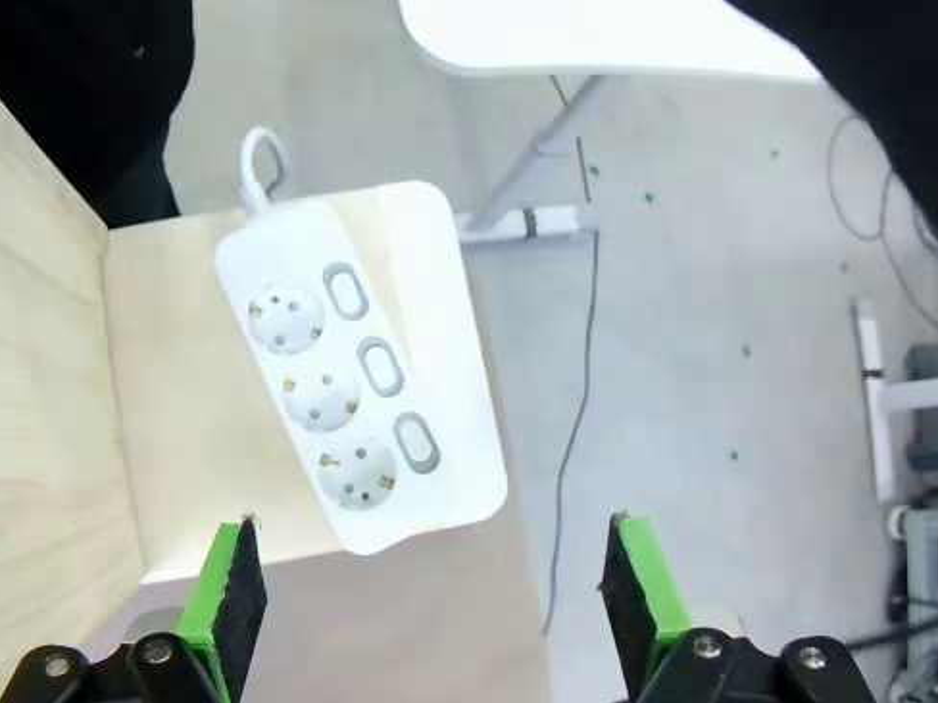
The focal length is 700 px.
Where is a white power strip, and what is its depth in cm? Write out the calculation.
Position in the image: (314, 325)
Opposite edges: (260, 369), (385, 314)
Size in the image = √((385 − 260)² + (369 − 314)²) = 137 px
True size ≈ 6.7 cm
Depth = focal length × true size ÷ size in the image = 700 × 6.7 ÷ 137 = 34.2 cm
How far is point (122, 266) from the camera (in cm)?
36.4
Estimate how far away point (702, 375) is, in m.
1.458
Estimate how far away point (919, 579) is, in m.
1.362
